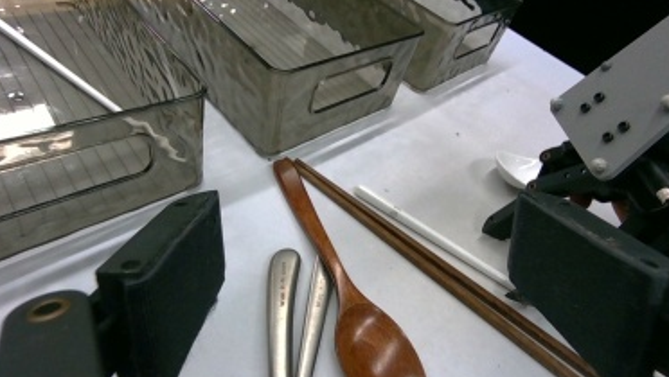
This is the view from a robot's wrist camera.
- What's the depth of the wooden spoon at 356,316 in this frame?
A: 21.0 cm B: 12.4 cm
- A
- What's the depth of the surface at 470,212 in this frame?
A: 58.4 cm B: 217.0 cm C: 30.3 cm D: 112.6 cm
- C
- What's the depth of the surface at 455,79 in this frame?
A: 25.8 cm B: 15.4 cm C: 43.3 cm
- C
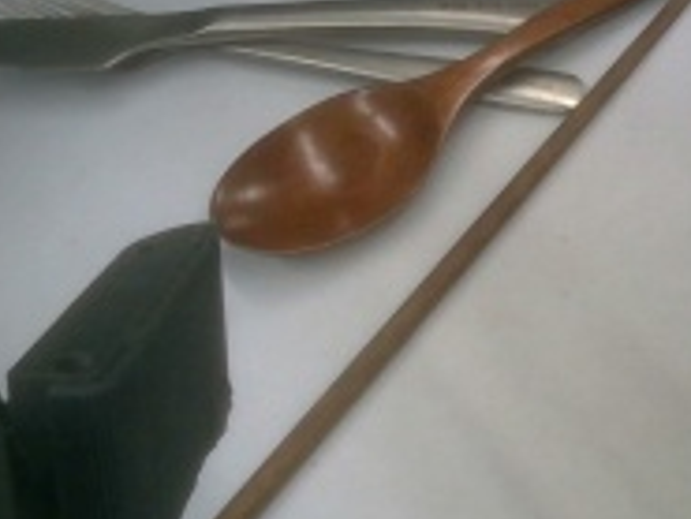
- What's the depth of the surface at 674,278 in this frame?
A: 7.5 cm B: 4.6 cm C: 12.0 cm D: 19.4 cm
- D
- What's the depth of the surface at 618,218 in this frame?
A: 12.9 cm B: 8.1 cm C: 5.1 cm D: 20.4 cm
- D
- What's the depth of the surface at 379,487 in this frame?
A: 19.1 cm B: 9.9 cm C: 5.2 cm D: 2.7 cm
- A
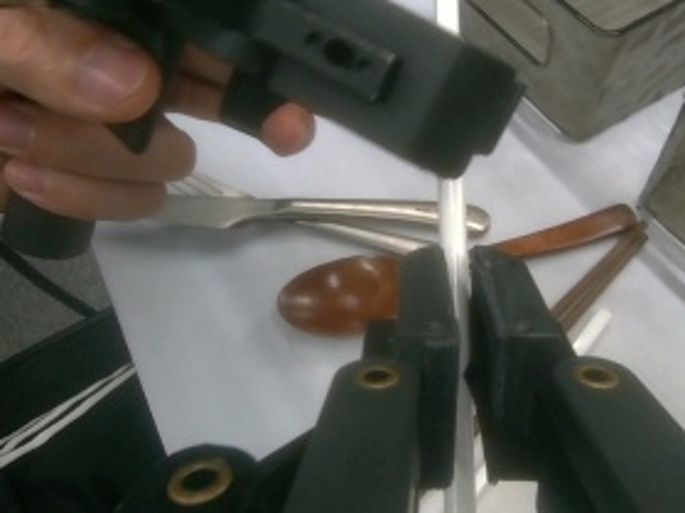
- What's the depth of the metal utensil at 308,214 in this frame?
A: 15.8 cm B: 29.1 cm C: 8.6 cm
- B
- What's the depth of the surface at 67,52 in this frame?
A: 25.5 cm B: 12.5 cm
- B
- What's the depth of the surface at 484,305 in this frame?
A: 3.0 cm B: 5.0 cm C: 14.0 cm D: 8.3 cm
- D
